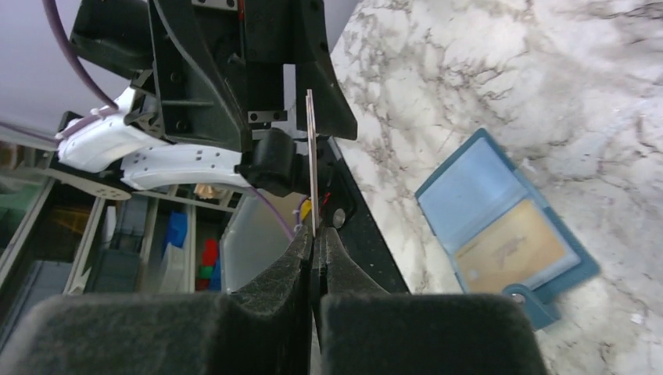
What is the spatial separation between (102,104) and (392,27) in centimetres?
55.8

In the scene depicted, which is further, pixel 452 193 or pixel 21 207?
pixel 21 207

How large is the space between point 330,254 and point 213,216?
2.816m

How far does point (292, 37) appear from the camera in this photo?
25.5cm

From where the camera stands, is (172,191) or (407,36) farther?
(172,191)

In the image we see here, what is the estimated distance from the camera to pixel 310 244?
0.381ft

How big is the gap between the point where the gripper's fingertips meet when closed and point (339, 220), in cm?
35.7

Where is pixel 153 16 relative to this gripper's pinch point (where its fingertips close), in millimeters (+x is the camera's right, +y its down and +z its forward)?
(-100, -121, 49)

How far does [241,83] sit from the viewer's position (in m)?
0.241

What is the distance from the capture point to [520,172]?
0.290 metres

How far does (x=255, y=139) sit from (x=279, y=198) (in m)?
0.251

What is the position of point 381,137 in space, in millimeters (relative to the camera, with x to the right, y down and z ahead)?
(67, -72, 472)

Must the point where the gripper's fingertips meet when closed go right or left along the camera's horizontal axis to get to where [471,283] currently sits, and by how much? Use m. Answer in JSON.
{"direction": "right", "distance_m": 0.128}

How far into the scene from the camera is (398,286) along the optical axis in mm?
384

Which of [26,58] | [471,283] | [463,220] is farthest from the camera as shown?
[26,58]

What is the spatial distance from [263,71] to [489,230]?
0.229 metres

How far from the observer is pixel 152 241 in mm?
2377

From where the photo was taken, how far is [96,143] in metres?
0.417

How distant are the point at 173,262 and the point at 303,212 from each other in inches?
80.91

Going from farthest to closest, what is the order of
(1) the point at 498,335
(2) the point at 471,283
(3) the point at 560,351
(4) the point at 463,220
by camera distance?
(4) the point at 463,220, (2) the point at 471,283, (3) the point at 560,351, (1) the point at 498,335

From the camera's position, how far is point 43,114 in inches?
24.94

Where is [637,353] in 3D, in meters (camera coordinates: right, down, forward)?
(0.184, 0.099, 0.204)

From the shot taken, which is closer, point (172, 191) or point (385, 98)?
point (385, 98)

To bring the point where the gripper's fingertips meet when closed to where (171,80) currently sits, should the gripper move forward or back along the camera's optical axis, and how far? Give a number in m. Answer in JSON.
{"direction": "forward", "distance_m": 0.059}

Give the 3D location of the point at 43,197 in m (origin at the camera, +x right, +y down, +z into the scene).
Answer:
(-1.900, 0.048, 2.188)

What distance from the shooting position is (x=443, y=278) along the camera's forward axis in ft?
1.097

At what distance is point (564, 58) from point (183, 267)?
97.16 inches
